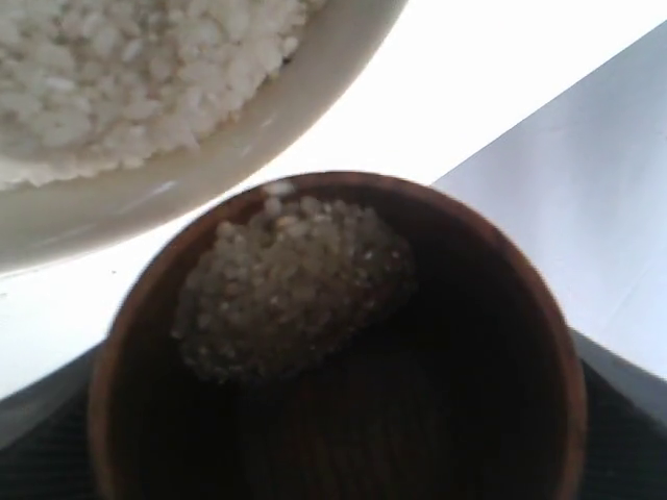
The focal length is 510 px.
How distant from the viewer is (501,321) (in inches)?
3.89

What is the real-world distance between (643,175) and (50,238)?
0.59 m

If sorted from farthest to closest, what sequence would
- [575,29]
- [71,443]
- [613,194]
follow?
[613,194], [575,29], [71,443]

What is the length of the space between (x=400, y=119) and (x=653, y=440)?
0.804 ft

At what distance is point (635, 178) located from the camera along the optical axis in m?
0.55

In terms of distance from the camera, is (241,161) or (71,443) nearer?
(71,443)

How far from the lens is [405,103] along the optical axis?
0.932ft

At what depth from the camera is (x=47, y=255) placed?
0.376 ft

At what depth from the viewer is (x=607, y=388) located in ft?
0.27

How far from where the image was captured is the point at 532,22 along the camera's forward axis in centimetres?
27.6

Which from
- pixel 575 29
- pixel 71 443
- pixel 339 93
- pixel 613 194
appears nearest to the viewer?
pixel 71 443

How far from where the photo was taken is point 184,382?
106 mm

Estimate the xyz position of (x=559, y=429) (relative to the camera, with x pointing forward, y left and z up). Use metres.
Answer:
(0.085, -0.037, -0.033)

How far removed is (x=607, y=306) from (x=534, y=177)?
6.35 inches

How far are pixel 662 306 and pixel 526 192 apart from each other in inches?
7.13

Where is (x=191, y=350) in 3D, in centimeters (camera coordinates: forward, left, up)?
(10.6, 2.9, -2.5)

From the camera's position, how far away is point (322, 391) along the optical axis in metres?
0.13

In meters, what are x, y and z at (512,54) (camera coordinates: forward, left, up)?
(0.299, -0.104, 0.101)

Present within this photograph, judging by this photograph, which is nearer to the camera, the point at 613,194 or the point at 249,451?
the point at 249,451

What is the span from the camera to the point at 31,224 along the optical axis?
0.374 feet

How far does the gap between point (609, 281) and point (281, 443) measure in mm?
538

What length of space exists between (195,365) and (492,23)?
0.22 metres

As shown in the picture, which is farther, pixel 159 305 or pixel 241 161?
pixel 241 161
